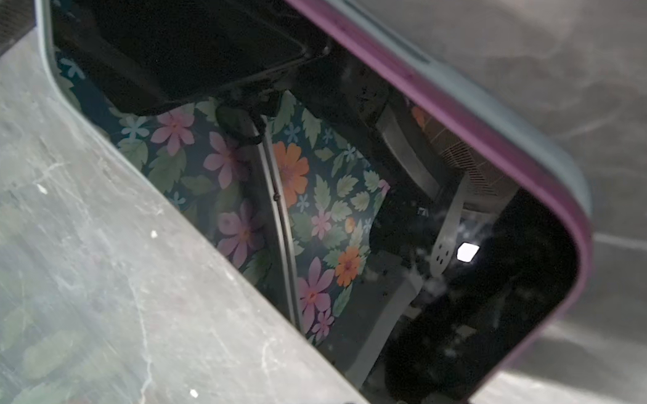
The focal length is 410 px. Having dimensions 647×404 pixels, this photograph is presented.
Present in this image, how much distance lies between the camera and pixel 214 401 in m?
0.190

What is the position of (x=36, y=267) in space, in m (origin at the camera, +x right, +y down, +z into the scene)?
(-0.141, 0.030, 0.242)

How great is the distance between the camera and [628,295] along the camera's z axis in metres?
0.074

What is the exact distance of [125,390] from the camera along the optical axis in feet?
0.785

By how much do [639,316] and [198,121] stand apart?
0.112 m

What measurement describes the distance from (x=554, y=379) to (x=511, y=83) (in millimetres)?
66

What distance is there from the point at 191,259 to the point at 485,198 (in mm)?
112

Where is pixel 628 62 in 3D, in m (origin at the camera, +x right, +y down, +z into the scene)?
(0.051, -0.022, 0.061)

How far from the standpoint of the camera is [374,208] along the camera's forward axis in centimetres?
9.7

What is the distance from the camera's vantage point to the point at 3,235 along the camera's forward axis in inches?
9.83

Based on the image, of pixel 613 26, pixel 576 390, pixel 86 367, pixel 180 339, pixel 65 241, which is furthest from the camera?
pixel 86 367

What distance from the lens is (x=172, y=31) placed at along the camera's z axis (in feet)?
0.358

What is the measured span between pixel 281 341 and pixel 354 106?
0.287 feet

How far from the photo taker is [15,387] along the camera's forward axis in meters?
0.351

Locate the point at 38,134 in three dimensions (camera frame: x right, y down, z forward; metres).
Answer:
(-0.109, -0.026, 0.187)

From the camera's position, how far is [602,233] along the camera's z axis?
7.3 centimetres

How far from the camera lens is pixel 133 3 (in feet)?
0.371

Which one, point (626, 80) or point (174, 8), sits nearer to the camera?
point (626, 80)

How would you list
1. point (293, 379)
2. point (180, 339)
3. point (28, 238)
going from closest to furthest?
point (293, 379)
point (180, 339)
point (28, 238)

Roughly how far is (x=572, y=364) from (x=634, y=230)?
35mm

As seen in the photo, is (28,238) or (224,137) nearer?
(224,137)

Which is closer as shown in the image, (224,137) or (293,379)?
(224,137)
